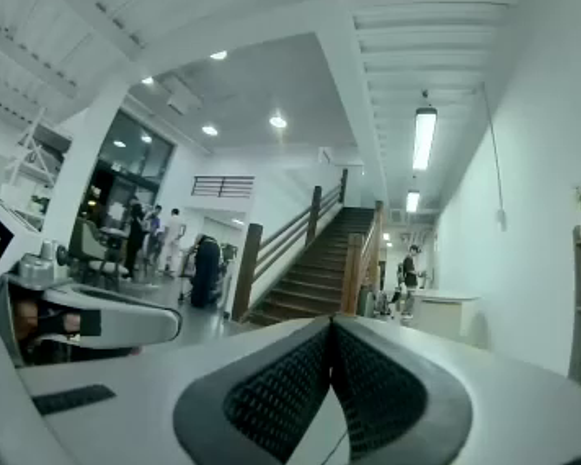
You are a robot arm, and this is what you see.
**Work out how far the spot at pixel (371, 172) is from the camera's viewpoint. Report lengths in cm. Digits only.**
361.9

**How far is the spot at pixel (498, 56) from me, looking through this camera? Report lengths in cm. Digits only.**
115.9

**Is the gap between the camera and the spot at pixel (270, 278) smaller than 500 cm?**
yes

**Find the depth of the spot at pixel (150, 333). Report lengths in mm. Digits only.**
187

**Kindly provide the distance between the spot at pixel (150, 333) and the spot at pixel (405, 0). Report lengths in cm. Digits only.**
185.9

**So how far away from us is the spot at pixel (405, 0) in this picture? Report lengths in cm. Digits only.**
99.6

